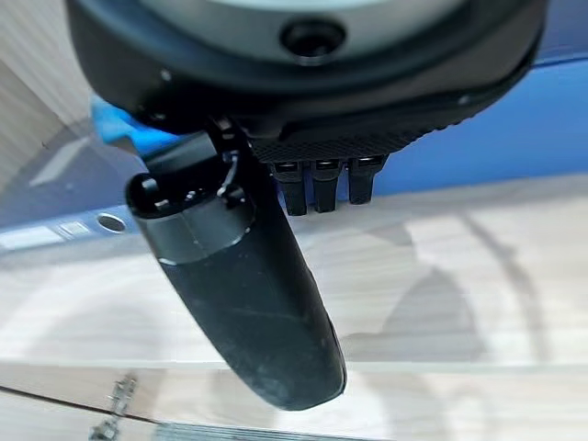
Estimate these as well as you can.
Estimate the real-world distance between point (284,376) and point (247,330). Answer: 2.8 centimeters
What depth does the camera see point (284,376) at? Answer: 9.7 centimeters
Give me the depth of point (556,402). Answer: 12.3 centimeters
please estimate depth for point (427,137) Answer: 15.3 centimeters
